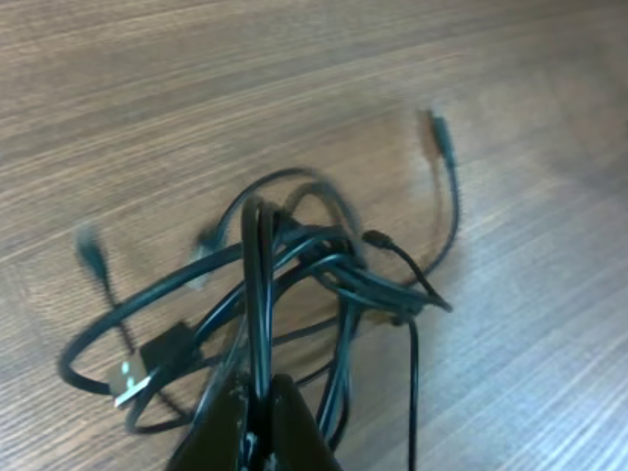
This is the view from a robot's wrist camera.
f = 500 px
Input: If you measured from the camera, would point (624,158) or point (364,356) be closer?
Output: Point (364,356) is nearer the lens.
Input: Of point (373,351) and point (599,286), is the latter farther from the camera? Return a boolean.
Output: true
Input: closer one? point (578,441) / point (101,63)
Output: Point (101,63).
Input: depth of point (399,344)
Answer in inches.
Output: Maybe 12.2 inches.
Input: Estimate, in the real 3D scene, the distance from point (101,63) to point (578,441). Answer in inches.
Output: roughly 15.4 inches
